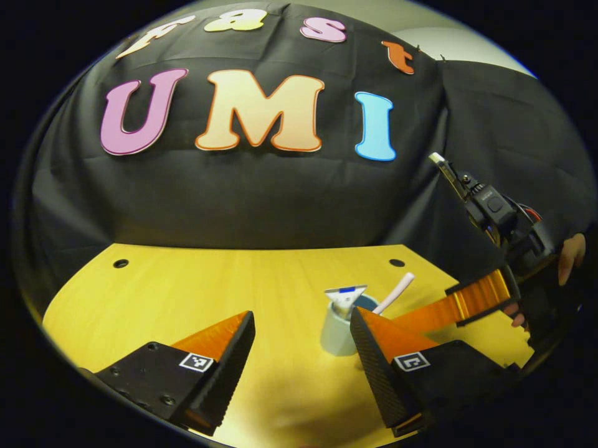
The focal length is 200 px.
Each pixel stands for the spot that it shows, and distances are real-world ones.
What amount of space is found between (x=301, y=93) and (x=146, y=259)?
0.709 m

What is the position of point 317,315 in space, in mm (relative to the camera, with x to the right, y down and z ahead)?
(35, 201, 348)

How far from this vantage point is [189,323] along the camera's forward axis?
0.273m

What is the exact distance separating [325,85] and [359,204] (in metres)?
0.471

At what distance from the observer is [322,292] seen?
0.429 m

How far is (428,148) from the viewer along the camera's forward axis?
63.3 cm

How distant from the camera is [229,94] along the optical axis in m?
0.407

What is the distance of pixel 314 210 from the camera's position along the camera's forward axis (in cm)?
61.7

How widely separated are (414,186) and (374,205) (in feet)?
0.668

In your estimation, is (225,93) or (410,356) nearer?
(410,356)

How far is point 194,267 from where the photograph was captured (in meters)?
0.459

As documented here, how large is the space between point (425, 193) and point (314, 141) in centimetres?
51.3

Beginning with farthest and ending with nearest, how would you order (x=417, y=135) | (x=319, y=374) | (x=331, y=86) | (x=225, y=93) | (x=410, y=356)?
(x=417, y=135) > (x=331, y=86) > (x=225, y=93) > (x=319, y=374) > (x=410, y=356)

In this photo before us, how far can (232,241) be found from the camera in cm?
59.4

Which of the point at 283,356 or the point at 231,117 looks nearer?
the point at 283,356

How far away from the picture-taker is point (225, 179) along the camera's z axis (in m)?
0.513

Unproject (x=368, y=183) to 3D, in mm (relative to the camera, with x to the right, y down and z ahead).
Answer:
(230, -155, 620)

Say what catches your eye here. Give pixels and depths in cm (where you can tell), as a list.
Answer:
- toothpaste [345,294]
- cup [336,336]: 22.8 cm
